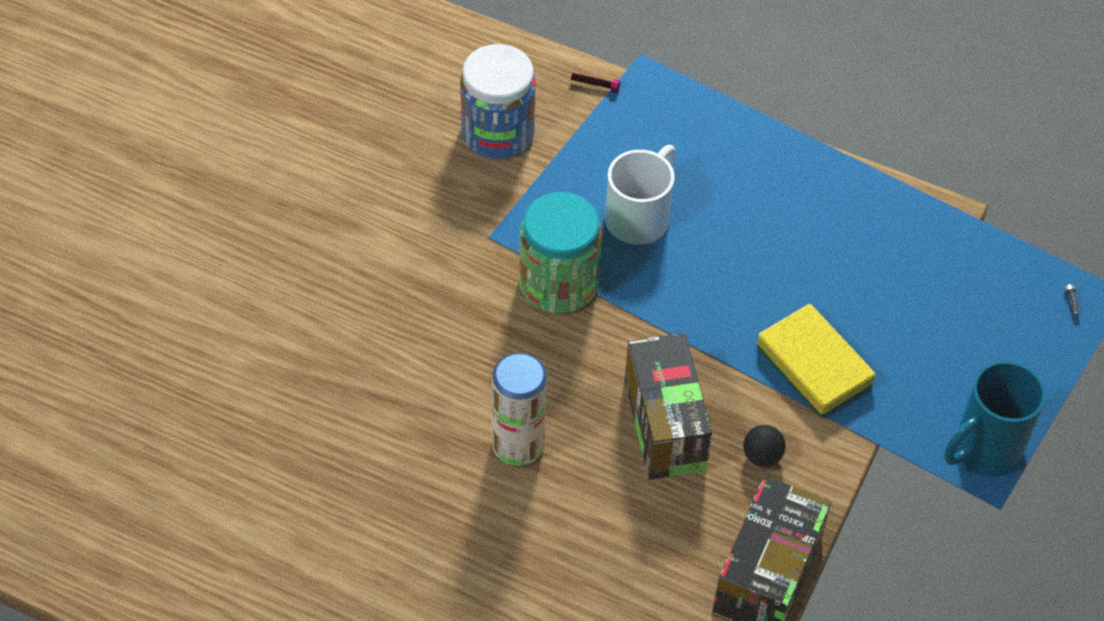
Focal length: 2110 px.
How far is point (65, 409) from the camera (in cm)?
215.3
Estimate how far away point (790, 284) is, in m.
2.262
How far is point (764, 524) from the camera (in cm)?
200.7
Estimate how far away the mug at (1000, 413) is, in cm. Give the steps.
Real span: about 12.1 cm
Endpoints: (975, 473), (1021, 365)
Span in the image = sqrt((1021 - 975)^2 + (473 - 365)^2) = 117 px
Depth = focal length * real span / span in the image = 2110 * 12.1 / 117 = 218.2 cm
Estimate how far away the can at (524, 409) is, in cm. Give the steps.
Real span: about 5.1 cm
Endpoints: (492, 409), (545, 409)
Span in the image = 545 - 492 = 53 px
Depth = focal length * real span / span in the image = 2110 * 5.1 / 53 = 203.0 cm
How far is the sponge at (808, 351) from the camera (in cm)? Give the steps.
Real span: about 11.4 cm
Endpoints: (780, 320), (851, 399)
Span in the image = sqrt((851 - 780)^2 + (399 - 320)^2) = 106 px
Depth = focal length * real span / span in the image = 2110 * 11.4 / 106 = 226.9 cm
